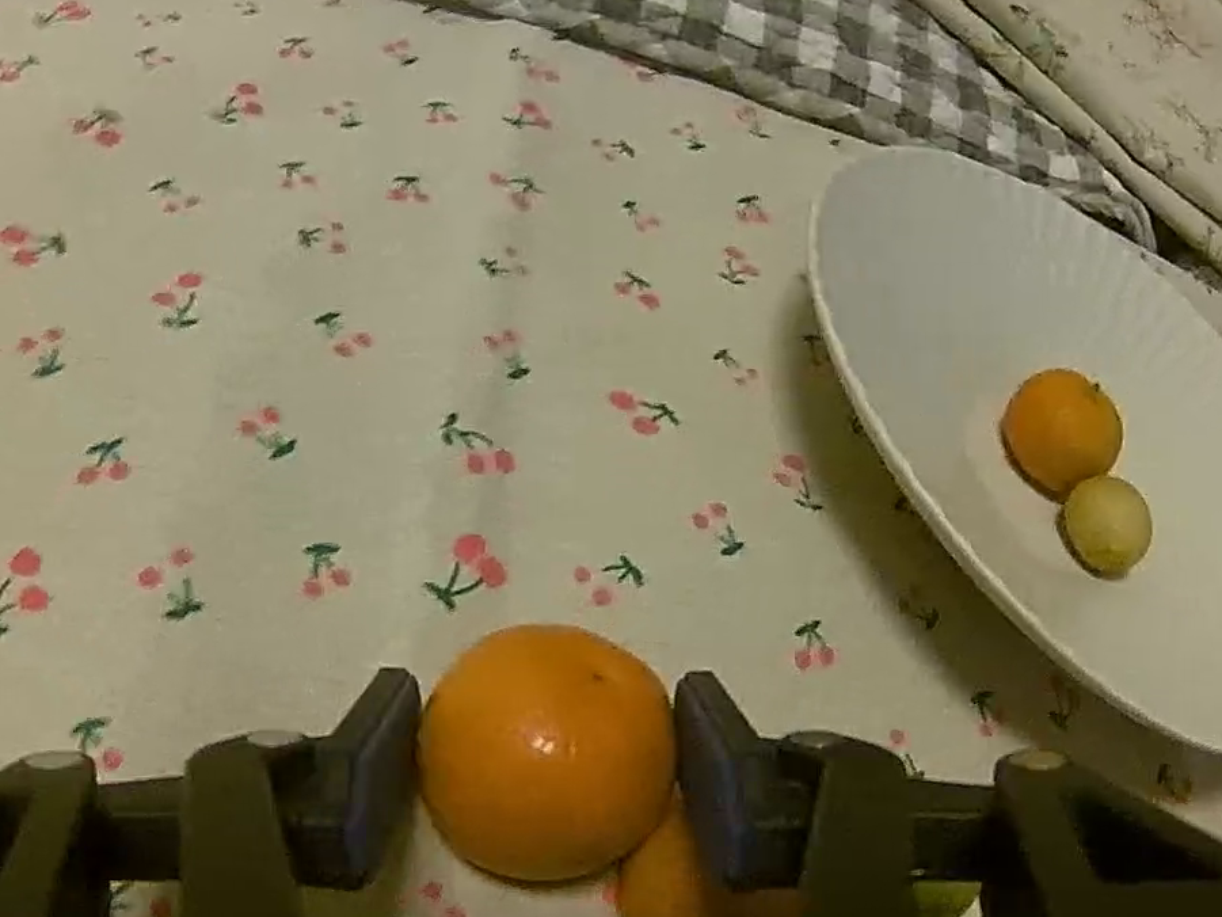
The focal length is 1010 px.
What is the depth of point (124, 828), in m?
0.09
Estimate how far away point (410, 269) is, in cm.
24.2
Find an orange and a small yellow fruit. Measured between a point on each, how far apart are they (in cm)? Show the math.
Orange: at (549, 729), depth ≈ 13.7 cm
Small yellow fruit: at (1107, 514), depth ≈ 24.7 cm
Offset across the image ≈ 15.5 cm
Depth offset = 24.7 - 13.7 = 11.0 cm
Straight-line distance = sqrt(offset across the image^2 + depth offset^2) = sqrt(15.5^2 + 11.0^2) = 19.0 cm
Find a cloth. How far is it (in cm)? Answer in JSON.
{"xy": [7, 337], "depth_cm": 19.2}
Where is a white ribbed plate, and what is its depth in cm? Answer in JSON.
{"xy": [956, 281], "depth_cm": 29.4}
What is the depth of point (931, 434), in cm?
25.8
